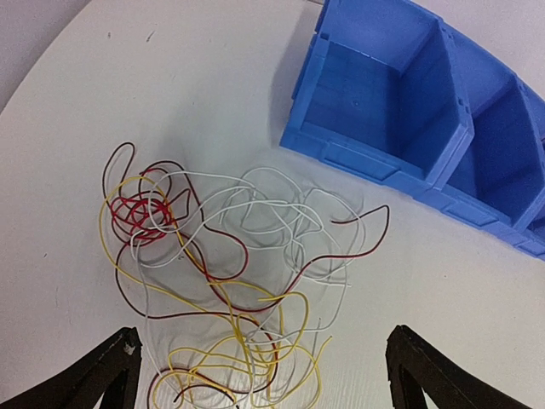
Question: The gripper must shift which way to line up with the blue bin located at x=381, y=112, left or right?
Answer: Right.

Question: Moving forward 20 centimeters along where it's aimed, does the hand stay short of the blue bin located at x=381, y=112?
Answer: Yes.

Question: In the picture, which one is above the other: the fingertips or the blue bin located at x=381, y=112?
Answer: The blue bin located at x=381, y=112.

